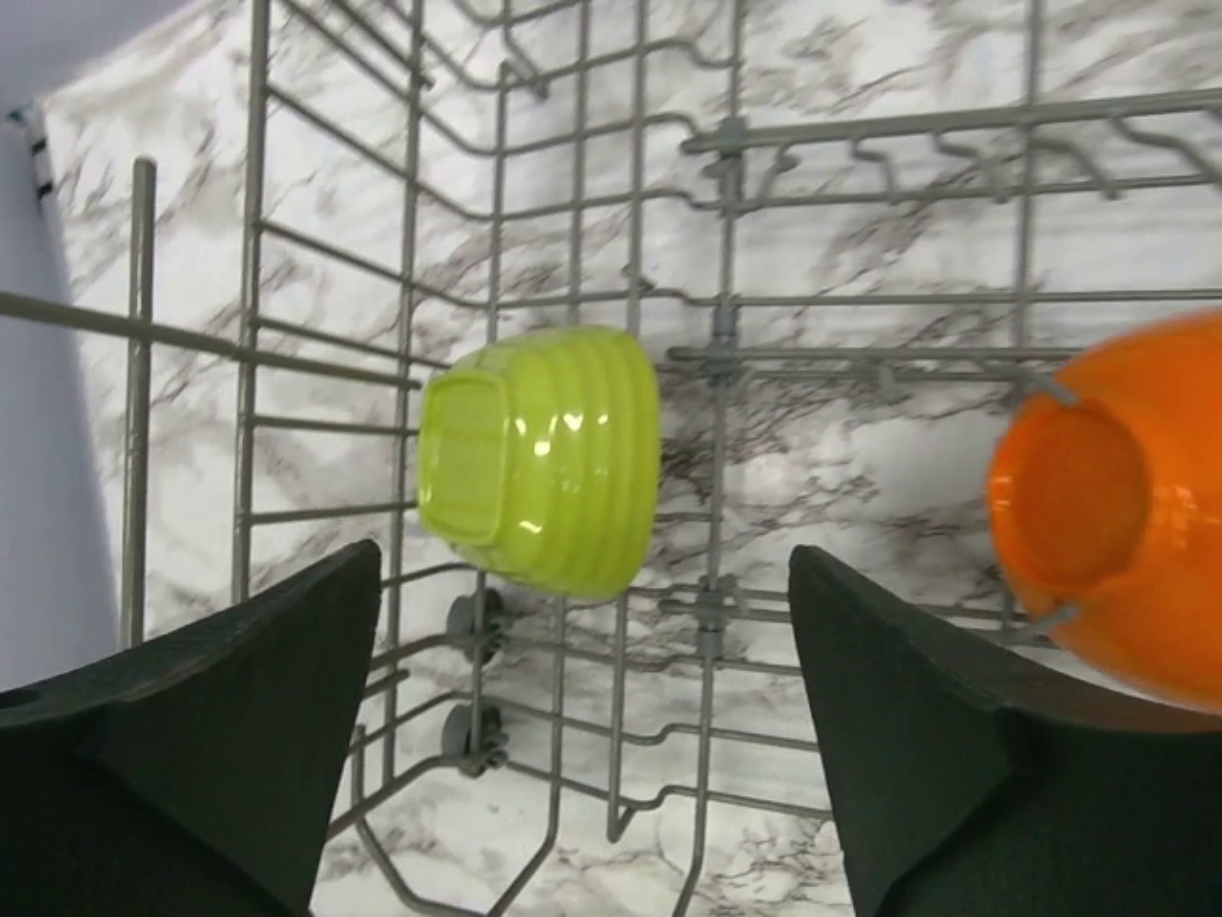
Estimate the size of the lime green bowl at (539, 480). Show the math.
Actual size ≈ 8.8 cm
Opposite edges: (538, 331), (538, 589)
Apparent size = 589 - 331 = 258 px
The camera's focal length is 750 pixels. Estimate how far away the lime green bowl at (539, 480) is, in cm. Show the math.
Depth = focal length * actual size / apparent size = 750 * 8.8 / 258 = 25.6 cm
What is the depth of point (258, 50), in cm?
21.3
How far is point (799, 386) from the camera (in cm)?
32.7
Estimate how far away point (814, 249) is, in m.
0.33
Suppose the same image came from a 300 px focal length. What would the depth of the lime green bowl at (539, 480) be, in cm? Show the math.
Depth = focal length * actual size / apparent size = 300 * 8.8 / 258 = 10.2 cm
